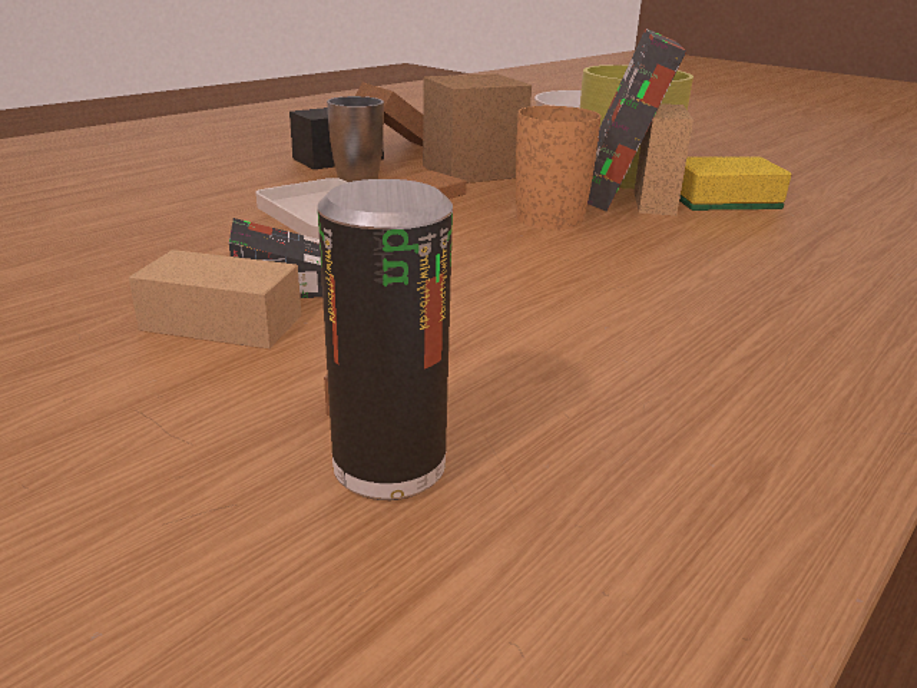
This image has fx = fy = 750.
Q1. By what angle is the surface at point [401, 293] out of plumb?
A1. about 0 degrees

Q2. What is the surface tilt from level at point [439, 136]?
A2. about 90 degrees

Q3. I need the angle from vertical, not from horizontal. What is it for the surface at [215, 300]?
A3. about 0 degrees

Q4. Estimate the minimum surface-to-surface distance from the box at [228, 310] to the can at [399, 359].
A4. about 0.11 m

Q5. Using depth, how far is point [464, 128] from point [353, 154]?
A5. about 0.12 m

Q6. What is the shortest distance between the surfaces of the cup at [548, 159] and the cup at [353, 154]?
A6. about 0.16 m

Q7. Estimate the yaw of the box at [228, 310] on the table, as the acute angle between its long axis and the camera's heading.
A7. about 78 degrees

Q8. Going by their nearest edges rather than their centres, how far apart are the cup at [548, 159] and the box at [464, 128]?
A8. about 0.09 m

